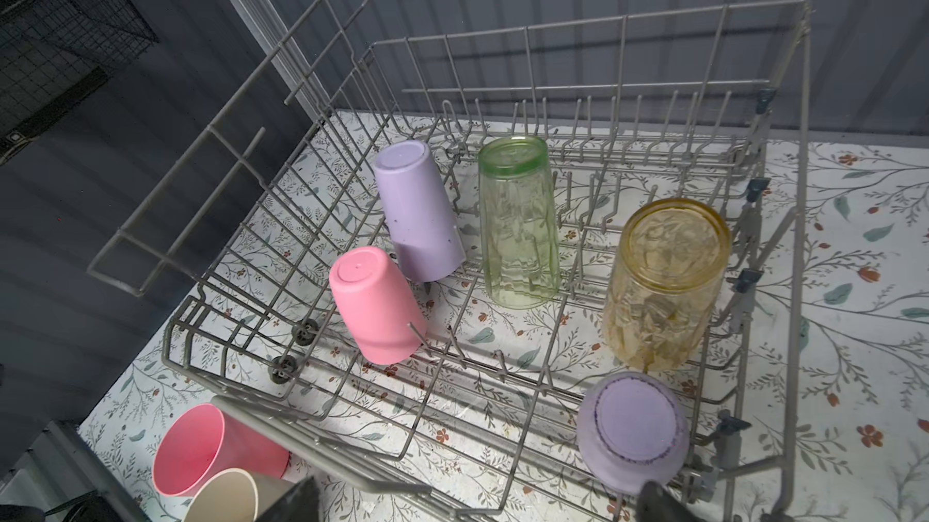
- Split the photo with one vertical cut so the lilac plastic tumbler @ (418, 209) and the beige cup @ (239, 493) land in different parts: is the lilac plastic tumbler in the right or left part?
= right
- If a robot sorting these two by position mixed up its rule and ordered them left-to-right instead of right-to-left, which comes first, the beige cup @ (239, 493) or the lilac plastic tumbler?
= the beige cup
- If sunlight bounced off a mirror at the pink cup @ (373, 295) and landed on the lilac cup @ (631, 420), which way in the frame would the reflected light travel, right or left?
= right
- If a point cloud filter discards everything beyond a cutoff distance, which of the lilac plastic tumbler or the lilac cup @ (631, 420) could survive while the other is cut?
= the lilac cup
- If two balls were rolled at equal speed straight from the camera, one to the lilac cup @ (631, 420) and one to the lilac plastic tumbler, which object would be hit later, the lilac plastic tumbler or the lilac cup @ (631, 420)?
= the lilac plastic tumbler
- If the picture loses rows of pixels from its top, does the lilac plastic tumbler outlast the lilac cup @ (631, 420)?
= no
